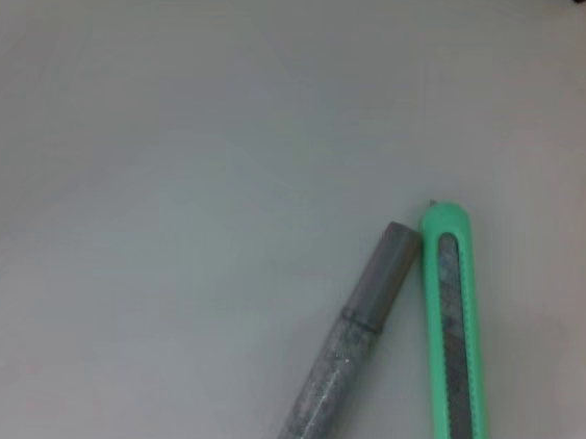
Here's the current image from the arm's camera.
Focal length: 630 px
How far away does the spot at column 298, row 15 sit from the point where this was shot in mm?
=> 214
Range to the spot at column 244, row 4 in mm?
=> 215
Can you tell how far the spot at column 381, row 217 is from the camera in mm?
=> 201
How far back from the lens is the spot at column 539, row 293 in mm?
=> 195
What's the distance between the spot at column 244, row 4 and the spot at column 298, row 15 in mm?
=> 19
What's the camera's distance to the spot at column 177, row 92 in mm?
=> 210
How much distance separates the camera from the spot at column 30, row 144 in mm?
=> 208
